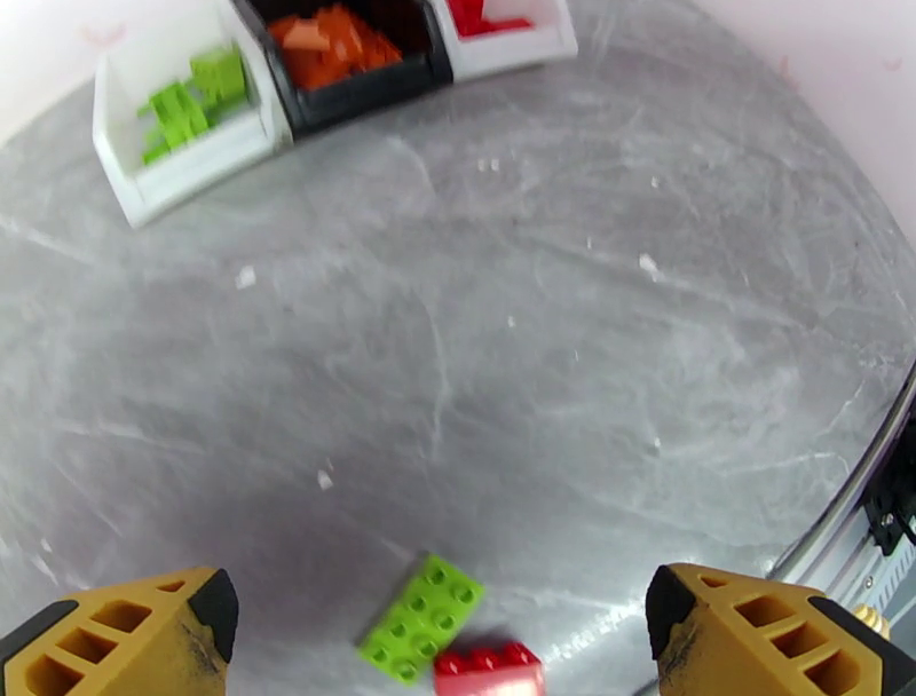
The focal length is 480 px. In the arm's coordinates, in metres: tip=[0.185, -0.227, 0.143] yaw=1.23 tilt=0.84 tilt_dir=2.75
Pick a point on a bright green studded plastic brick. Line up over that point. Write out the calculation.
Bright green studded plastic brick: at (421, 616)
Going straight down, the gripper lands at: (432, 563)
Offset right in the picture ≈ -0.005 m
Offset up in the picture ≈ -0.026 m
Picture right, in the arm's axes = (cos(yaw), sin(yaw)) = (cos(1.23), sin(1.23)) = (0.334, 0.942)
Picture up, in the arm's axes = (-sin(yaw), cos(yaw)) = (-0.942, 0.334)
Move = offset right · picture right + offset up · picture up = -0.005 · (0.334, 0.942) + (-0.026) · (-0.942, 0.334) = (0.023, -0.013) m
Goal = tip + move = (0.185, -0.227) + (0.023, -0.013) = (0.208, -0.240) m
Distance to move = √(0.023² + (-0.013)²) = 0.026 m
Lined up before moving (within 0.02 m)? 0.026 ≥ 0.02, so no
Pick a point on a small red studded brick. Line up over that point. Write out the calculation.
Small red studded brick: at (488, 672)
Going straight down, the gripper lands at: (432, 563)
Offset right in the picture ≈ 0.023 m
Offset up in the picture ≈ -0.051 m
Picture right, in the arm's axes = (cos(yaw), sin(yaw)) = (cos(1.23), sin(1.23)) = (0.334, 0.942)
Picture up, in the arm's axes = (-sin(yaw), cos(yaw)) = (-0.942, 0.334)
Move = offset right · picture right + offset up · picture up = 0.023 · (0.334, 0.942) + (-0.051) · (-0.942, 0.334) = (0.056, 0.005) m
Goal = tip + move = (0.185, -0.227) + (0.056, 0.005) = (0.241, -0.222) m
Distance to move = √(0.056² + 0.005²) = 0.056 m
Lined up before moving (within 0.02 m)? 0.056 ≥ 0.02, so no
